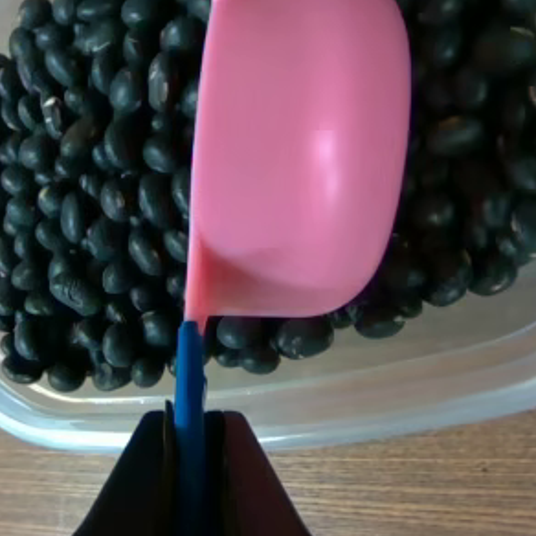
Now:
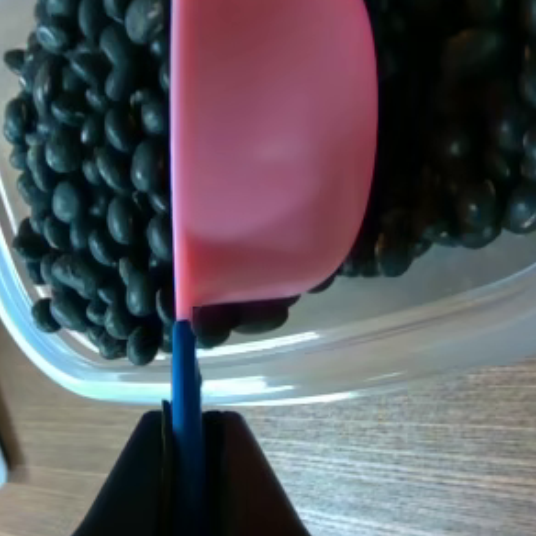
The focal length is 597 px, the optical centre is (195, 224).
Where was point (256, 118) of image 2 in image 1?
[291, 180]
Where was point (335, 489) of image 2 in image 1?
hidden
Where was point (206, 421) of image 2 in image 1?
on the gripper
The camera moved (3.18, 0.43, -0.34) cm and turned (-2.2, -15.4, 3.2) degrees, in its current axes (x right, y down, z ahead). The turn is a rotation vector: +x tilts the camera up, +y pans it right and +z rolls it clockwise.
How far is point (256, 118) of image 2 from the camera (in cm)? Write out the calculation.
In image 1: (291, 180)
Lens distortion: small
Without the rotation = (291, 180) rotated by (2.2, 15.4, -3.2) degrees = (465, 141)
Disparity in x = 465 - 256 = 209 px
Pixels from centre = 465 - 195 = 270 px
Depth = (focal length × move right - pixels from centre × move ahead) / disparity = (597 × 3.18 - 270 × (-0.34)) / 209 = (1898.46 - (-91.8)) / 209 = 1990.26 / 209 = 9.5 cm
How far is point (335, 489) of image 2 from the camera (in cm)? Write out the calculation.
In image 1: hidden, so can't triangulate
Depth by eye ≈ 19.6 cm
